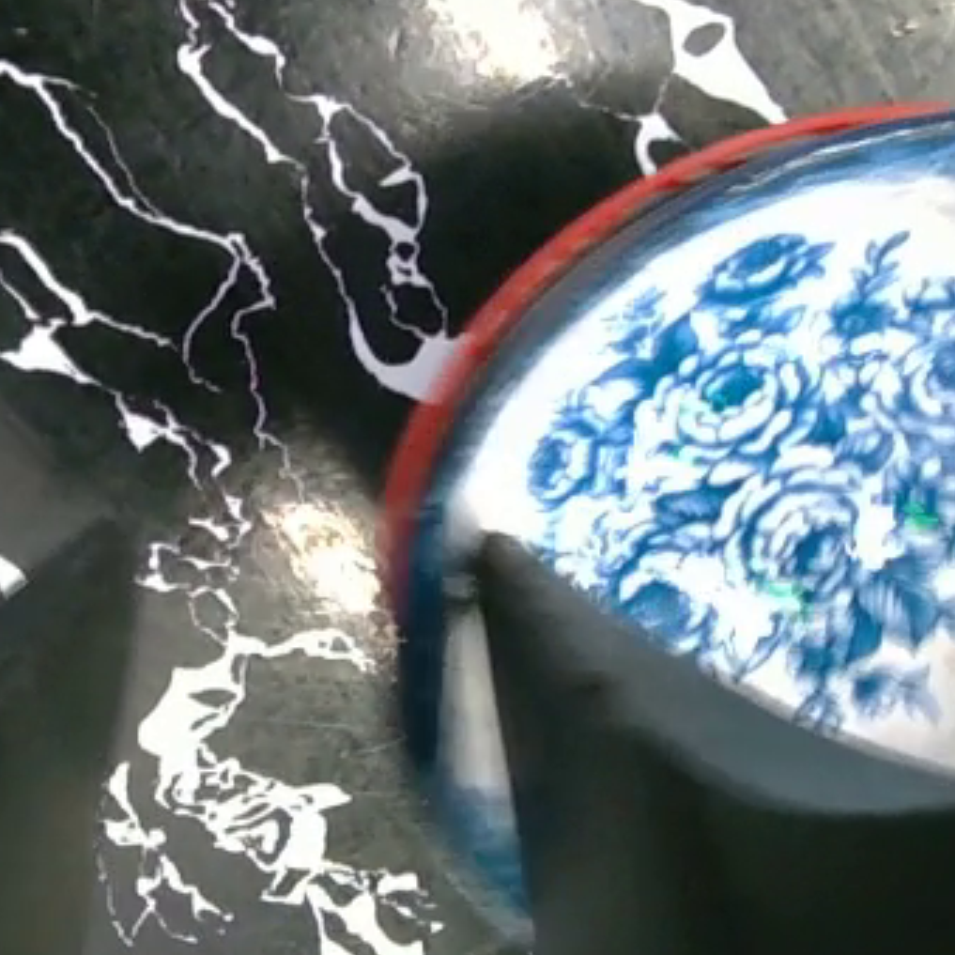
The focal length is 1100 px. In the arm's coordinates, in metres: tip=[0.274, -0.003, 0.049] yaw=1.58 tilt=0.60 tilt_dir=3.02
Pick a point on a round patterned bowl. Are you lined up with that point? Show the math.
Round patterned bowl: pixel (854, 401)
Going straight down, the gripper lands at: (290, 460)
Error right in the picture ≈ 0.070 m
Error up in the picture ≈ 0.023 m
Picture right, in the arm's axes = (cos(yaw), sin(yaw)) = (cos(1.58), sin(1.58)) = (-0.009, 1.000)
Picture up, in the arm's axes = (-sin(yaw), cos(yaw)) = (-1.000, -0.009)
Move = error right × picture right + error up × picture up = 0.070 × (-0.009, 1.000) + 0.023 × (-1.000, -0.009) = (-0.024, 0.070) m
Goal = tip + move = (0.274, -0.003) + (-0.024, 0.070) = (0.250, 0.067) m
Distance to move = √((-0.024)² + 0.070²) = 0.074 m
Lined up (within 0.02 m)? 0.074 ≥ 0.02, so no
